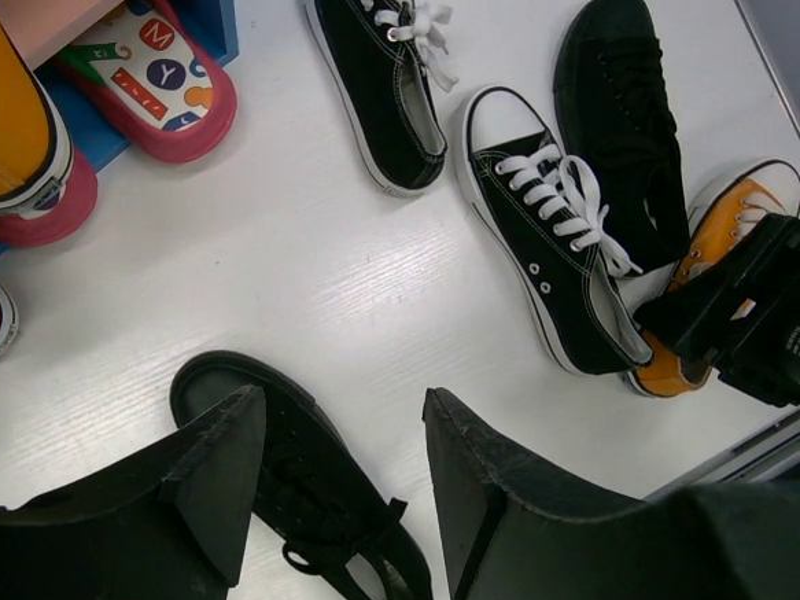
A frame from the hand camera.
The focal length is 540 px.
Suppose something hits the all-black shoe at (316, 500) on the side opposite the black canvas sneaker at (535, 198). Does the all-black shoe move left or right in the image?
right

After a left-right flip of the image, is the black canvas sneaker to the left or right of the all-black shoe?
left

